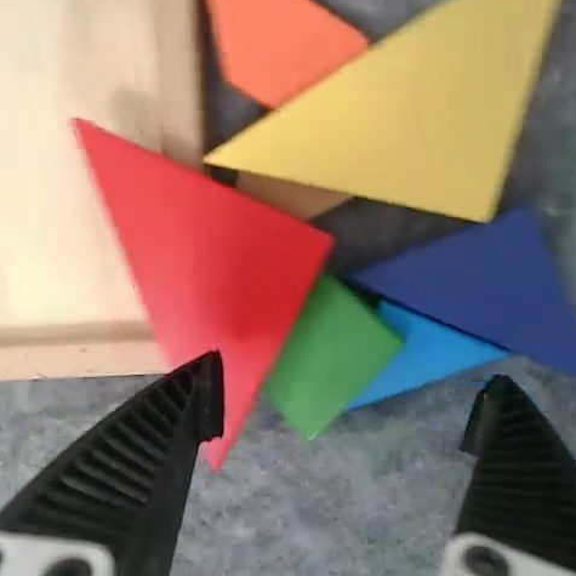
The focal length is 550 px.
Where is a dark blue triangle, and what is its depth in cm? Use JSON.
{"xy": [482, 285], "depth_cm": 14.2}
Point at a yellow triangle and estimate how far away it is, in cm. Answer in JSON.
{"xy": [421, 115], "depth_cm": 13.3}
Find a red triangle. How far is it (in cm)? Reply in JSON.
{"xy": [215, 267], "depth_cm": 14.1}
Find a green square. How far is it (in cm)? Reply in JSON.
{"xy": [330, 352], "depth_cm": 14.7}
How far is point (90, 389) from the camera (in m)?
0.171
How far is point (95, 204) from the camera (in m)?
0.156
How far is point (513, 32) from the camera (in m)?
0.128
